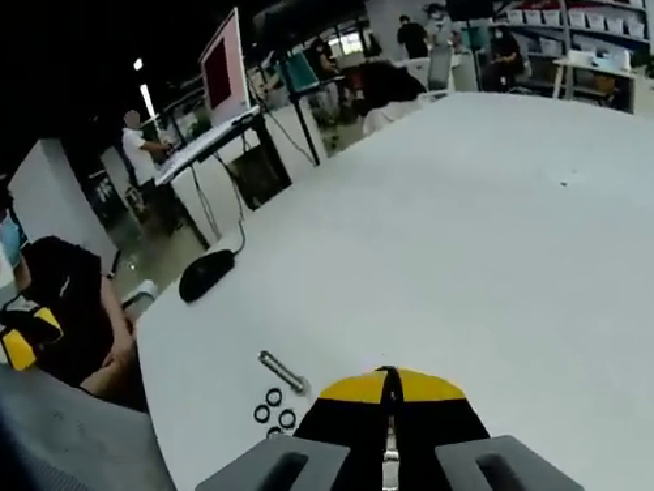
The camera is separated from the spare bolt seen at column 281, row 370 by 0.19 meters.
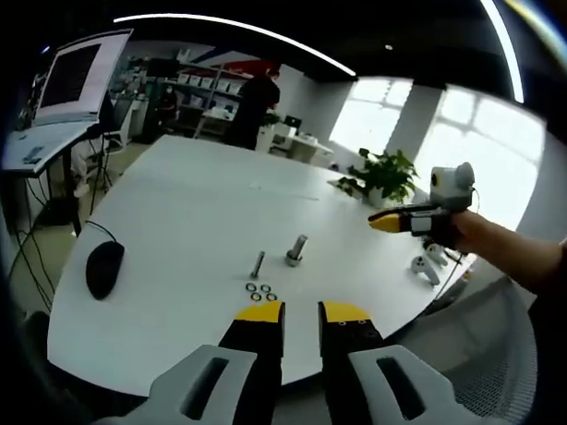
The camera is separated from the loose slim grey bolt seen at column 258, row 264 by 0.32 meters.
